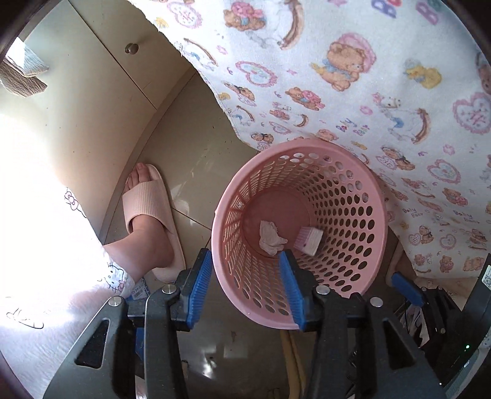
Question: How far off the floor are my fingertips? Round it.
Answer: The drop is 28 cm.

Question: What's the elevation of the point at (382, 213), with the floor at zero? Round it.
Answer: Its height is 21 cm.

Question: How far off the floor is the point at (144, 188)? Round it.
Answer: It's 6 cm up.

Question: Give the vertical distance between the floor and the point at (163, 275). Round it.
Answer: Its height is 3 cm.

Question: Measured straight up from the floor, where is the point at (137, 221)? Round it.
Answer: Its height is 8 cm.

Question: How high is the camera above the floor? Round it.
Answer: It's 41 cm up.

